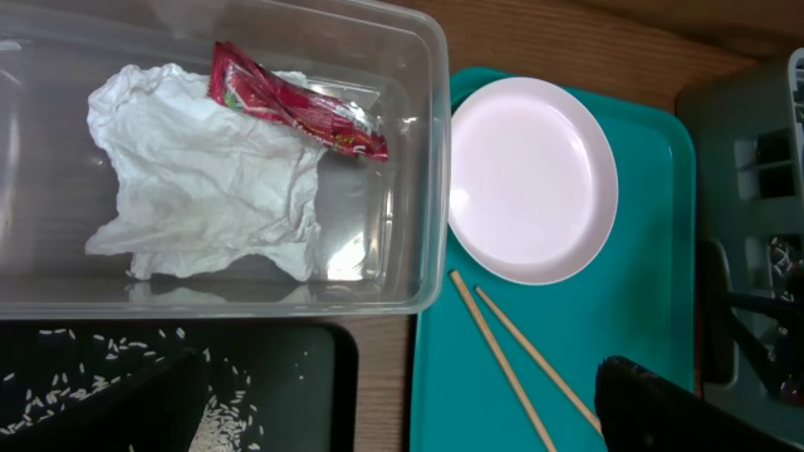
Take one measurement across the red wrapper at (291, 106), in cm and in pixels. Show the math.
True size ≈ 13.2 cm
Opposite edges: (212, 67), (387, 154)
Apparent size = sqrt((387 - 212)^2 + (154 - 67)^2) = 195 px
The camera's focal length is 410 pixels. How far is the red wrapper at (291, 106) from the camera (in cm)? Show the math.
Distance = focal length * true size / apparent size = 410 * 13.2 / 195 = 27.8 cm
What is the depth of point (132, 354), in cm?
27.9
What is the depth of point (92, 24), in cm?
27.9
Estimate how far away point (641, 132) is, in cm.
43.3
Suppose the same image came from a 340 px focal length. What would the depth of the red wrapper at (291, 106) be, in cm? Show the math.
Distance = focal length * true size / apparent size = 340 * 13.2 / 195 = 23.0 cm
